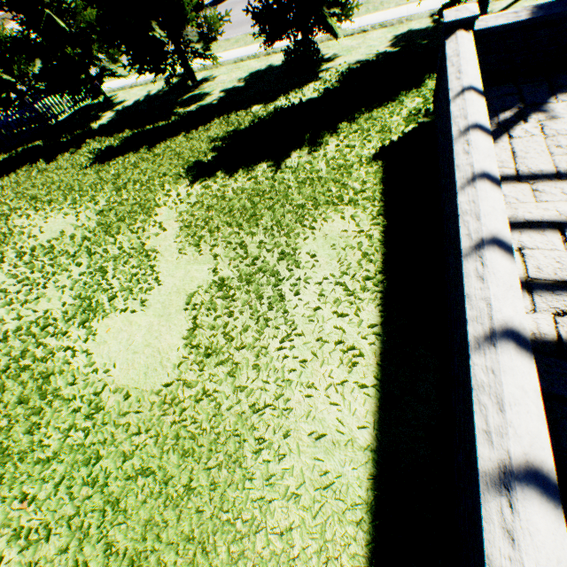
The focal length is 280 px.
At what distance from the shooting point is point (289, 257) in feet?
13.8

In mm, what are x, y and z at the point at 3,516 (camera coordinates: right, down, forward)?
(-2954, 2458, 2996)

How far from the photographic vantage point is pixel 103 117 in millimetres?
13844

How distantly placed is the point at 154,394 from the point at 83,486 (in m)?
1.07

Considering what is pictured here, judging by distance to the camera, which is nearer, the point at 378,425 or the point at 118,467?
the point at 378,425

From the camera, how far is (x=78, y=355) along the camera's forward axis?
4.14m

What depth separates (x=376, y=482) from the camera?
241cm

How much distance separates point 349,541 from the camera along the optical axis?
224 centimetres

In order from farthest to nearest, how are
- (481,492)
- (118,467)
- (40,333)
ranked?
(40,333) → (118,467) → (481,492)

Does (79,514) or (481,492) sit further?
(79,514)

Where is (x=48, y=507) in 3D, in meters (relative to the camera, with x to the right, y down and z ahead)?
(-2.44, 2.32, 2.94)

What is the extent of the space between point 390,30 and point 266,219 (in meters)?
10.7

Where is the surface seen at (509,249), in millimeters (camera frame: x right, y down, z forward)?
(1796, -271, 2250)

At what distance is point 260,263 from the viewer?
4.35 meters

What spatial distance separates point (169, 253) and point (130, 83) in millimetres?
16019

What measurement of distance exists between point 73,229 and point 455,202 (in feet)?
24.7

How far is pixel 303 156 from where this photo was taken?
6.12 meters

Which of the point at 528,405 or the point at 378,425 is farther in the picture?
the point at 378,425

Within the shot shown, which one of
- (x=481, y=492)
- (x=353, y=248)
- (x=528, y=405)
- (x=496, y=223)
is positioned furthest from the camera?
(x=353, y=248)

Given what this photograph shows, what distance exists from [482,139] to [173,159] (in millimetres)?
7245

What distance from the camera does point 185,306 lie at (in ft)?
13.8

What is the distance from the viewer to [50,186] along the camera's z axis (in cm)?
845

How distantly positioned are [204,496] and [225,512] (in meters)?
0.25
